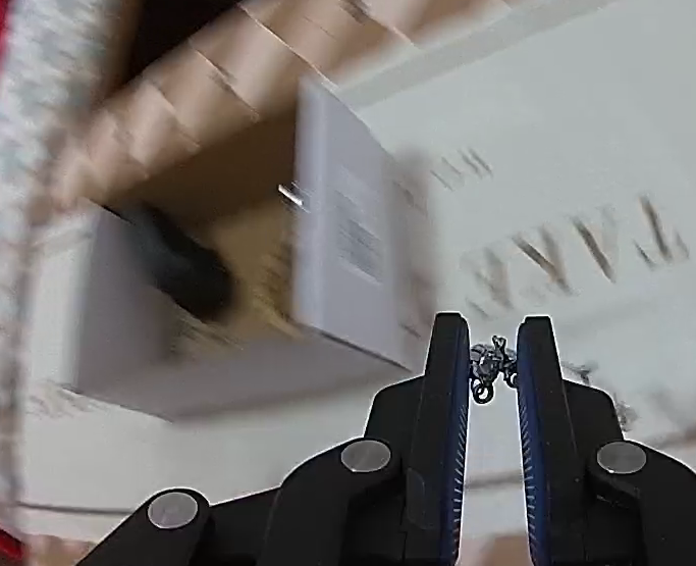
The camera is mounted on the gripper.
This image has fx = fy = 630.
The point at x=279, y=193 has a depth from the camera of 14.3 inches.
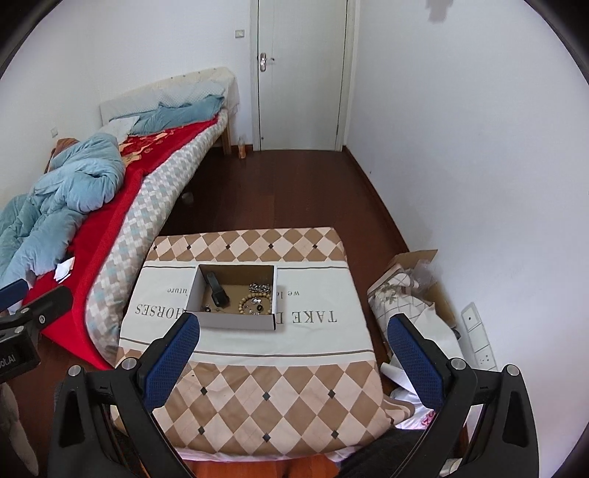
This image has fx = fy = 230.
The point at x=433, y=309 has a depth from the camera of 30.7 inches.
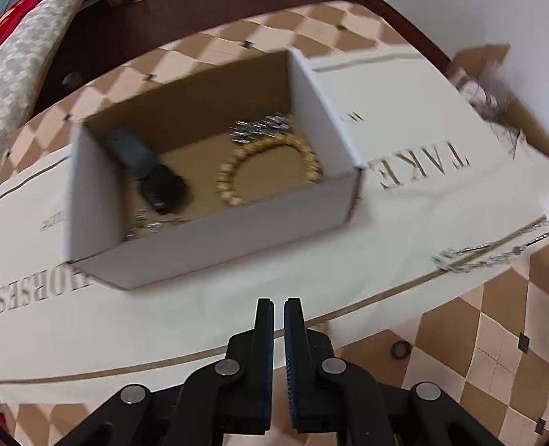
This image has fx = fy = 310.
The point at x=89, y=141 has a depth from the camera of 8.0 inches.
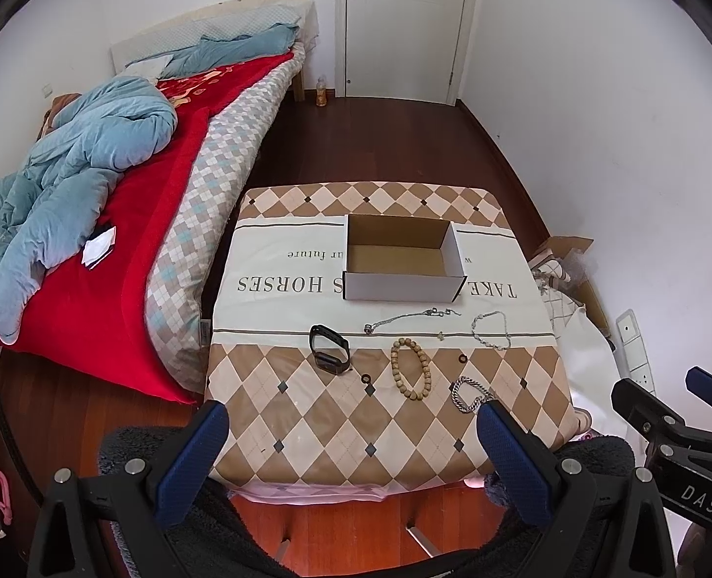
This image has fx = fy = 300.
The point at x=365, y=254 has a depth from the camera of 20.7 inches.
